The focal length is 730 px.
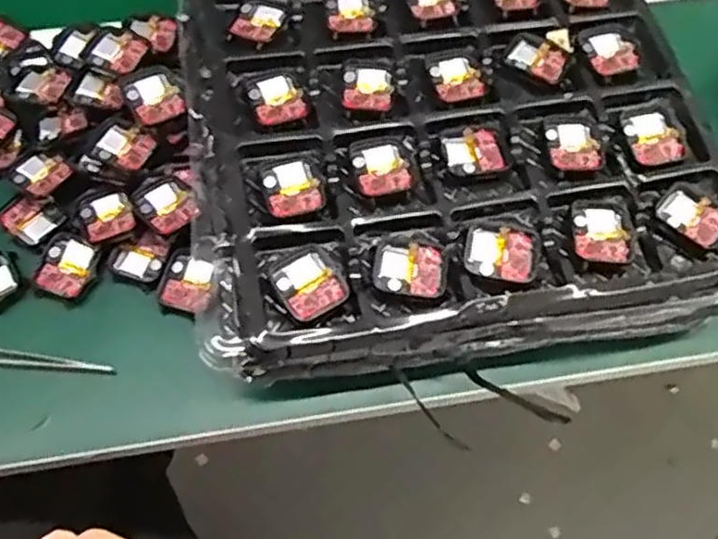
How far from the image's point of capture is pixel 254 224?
0.428m

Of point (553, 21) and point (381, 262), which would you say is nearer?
point (381, 262)

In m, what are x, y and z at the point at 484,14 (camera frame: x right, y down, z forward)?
(0.087, -0.178, 0.512)

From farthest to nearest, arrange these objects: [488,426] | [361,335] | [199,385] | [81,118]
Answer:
1. [488,426]
2. [81,118]
3. [199,385]
4. [361,335]

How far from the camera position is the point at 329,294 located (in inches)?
16.33

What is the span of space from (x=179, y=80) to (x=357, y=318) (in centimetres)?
21.9

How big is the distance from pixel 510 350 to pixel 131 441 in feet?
0.781

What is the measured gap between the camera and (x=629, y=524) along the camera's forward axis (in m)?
1.215

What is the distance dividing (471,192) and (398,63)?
0.108 meters

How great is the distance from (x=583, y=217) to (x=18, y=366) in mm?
360

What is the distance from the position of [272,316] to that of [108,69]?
22.5 cm

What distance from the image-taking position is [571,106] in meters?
0.480

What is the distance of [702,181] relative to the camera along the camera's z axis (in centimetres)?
46.5

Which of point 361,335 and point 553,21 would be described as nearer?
point 361,335

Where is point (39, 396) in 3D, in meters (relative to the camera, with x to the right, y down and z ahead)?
(-0.197, 0.079, 0.441)

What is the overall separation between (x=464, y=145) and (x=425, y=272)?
0.309ft

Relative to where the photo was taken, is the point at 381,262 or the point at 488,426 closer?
the point at 381,262

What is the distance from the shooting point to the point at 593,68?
494mm

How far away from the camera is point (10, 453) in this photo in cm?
42.6

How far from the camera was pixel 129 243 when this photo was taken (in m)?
0.475

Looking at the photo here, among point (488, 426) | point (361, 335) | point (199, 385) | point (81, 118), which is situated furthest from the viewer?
point (488, 426)

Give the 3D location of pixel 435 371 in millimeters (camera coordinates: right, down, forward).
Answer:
(47, 64, 455)

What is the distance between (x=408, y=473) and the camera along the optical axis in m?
1.231
